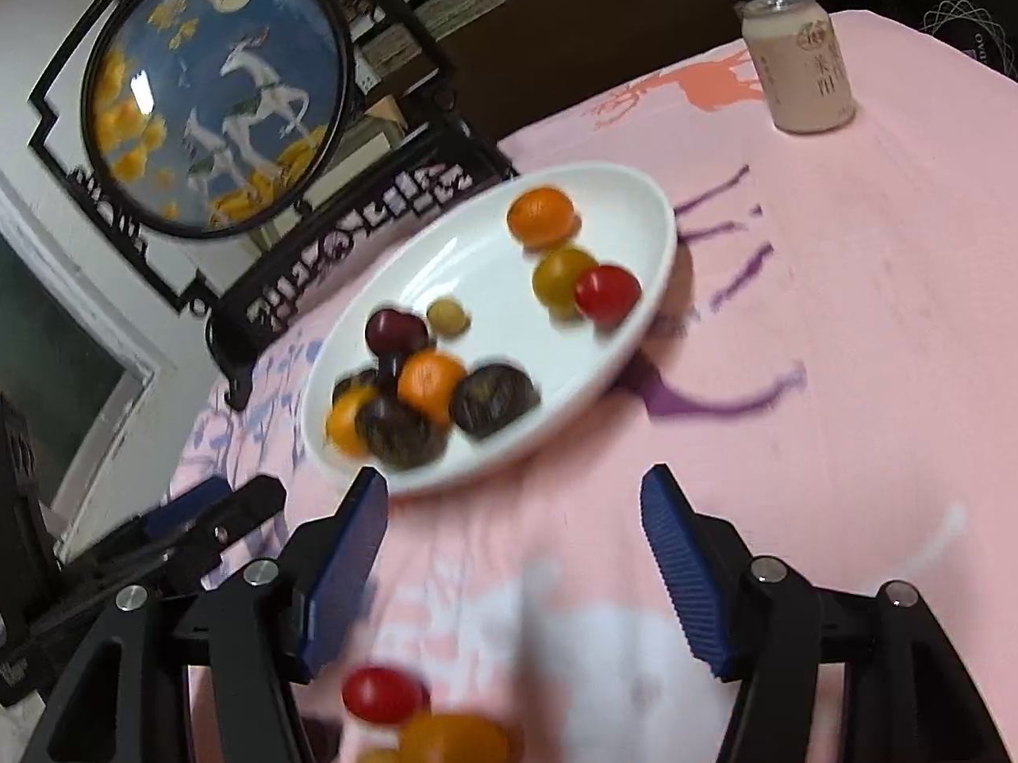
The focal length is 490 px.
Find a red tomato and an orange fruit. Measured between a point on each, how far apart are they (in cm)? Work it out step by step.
Red tomato: pixel (605, 293), depth ~ 21.9 cm
Orange fruit: pixel (539, 217), depth ~ 30.2 cm
Offset in the image plane ~ 6.4 cm
Depth offset = 30.2 - 21.9 = 8.3 cm
Straight-line distance = sqrt(offset in the image plane**2 + depth offset**2) = sqrt(6.4**2 + 8.3**2) = 10.5 cm
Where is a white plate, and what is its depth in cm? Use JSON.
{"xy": [465, 256], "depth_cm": 37.0}
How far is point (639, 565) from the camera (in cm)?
15.7
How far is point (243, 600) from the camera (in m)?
0.066
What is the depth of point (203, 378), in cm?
120.4
